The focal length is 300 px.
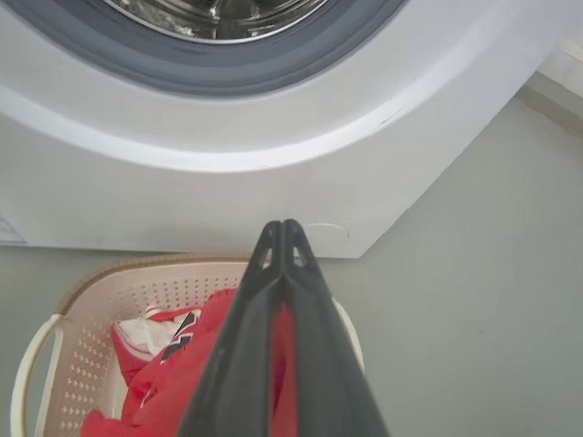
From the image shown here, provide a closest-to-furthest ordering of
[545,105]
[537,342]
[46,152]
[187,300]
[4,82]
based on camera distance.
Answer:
[4,82] < [46,152] < [187,300] < [537,342] < [545,105]

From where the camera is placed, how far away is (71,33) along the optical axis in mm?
216

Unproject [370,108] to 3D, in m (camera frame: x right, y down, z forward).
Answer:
(0.079, -0.110, 0.292)

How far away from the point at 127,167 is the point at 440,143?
1.097 ft

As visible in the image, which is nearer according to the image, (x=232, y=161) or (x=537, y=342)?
(x=232, y=161)

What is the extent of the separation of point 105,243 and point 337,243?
353mm

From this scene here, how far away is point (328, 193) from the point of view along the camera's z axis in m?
0.38

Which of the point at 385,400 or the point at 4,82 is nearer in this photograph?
the point at 4,82

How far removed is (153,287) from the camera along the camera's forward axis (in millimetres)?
374

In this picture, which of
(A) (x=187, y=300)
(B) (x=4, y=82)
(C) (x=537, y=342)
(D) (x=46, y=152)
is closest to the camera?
(B) (x=4, y=82)

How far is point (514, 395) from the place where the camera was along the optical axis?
0.50 m

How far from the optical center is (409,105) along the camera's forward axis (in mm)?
276

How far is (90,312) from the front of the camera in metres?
0.33

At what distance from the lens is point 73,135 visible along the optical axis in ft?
0.91

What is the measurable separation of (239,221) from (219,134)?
0.458ft

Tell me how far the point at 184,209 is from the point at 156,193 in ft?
0.14

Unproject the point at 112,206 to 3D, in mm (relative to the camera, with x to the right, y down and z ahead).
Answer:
(-220, -15, 361)

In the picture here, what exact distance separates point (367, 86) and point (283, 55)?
0.279 feet

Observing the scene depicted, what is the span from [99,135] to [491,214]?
33.59 inches

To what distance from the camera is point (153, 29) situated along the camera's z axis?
0.29 metres

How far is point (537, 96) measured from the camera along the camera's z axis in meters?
1.21

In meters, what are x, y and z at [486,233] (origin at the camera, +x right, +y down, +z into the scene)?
(0.473, 0.036, 0.716)
